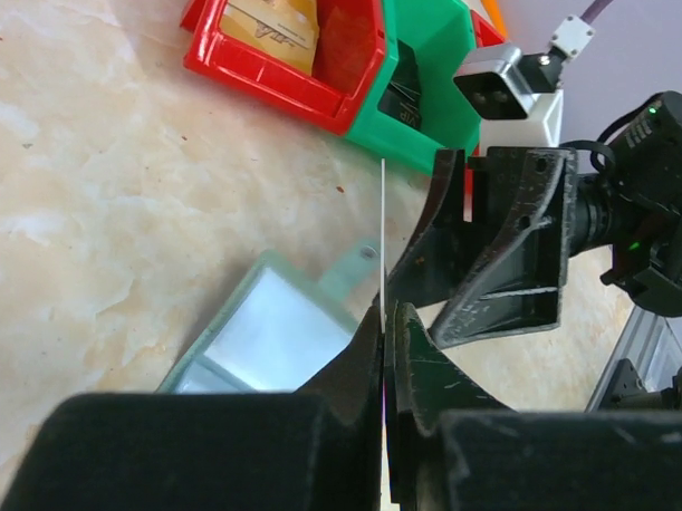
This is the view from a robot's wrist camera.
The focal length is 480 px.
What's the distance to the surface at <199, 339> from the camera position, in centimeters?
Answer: 27.1
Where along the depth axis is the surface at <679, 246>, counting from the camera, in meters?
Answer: 0.298
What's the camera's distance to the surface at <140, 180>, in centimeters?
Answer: 28.7
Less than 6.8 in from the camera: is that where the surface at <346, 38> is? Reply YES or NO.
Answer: NO.
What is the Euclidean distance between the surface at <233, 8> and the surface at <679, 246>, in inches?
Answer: 14.0
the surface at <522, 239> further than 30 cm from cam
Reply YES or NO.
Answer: NO.
